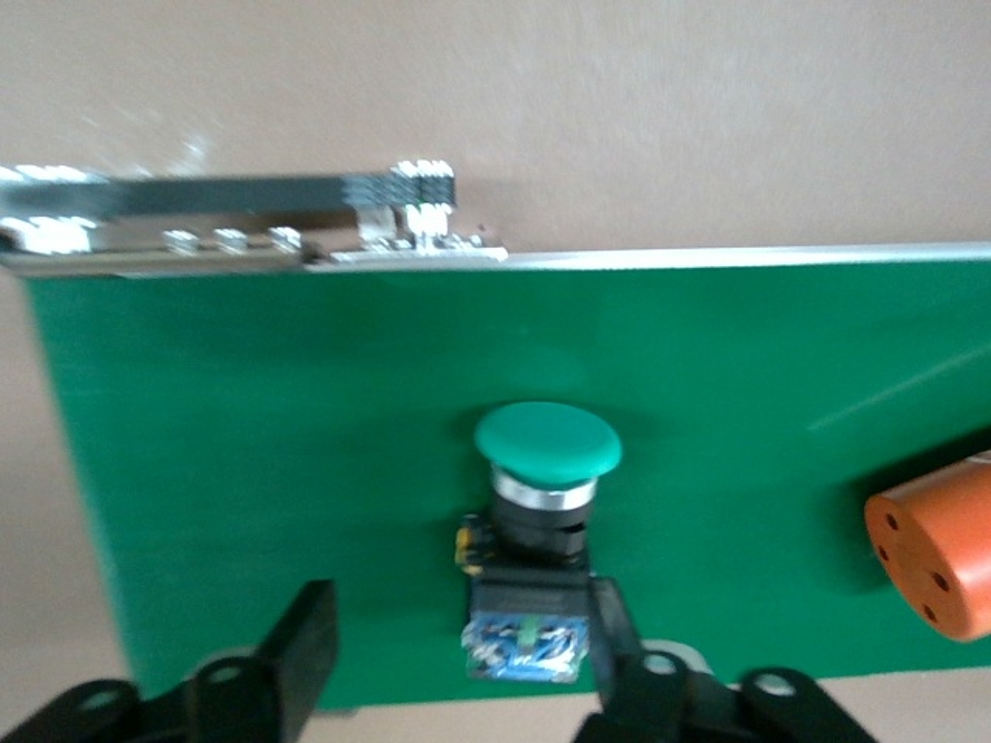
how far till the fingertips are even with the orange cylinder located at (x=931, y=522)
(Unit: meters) about 0.008 meters
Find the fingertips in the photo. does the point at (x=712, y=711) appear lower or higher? lower
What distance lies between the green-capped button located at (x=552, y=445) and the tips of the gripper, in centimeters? about 5.0 centimeters
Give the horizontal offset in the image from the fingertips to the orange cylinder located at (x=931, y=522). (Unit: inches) 5.3 inches right
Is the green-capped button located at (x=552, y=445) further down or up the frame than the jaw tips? up
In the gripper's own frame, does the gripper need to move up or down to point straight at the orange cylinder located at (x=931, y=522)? up
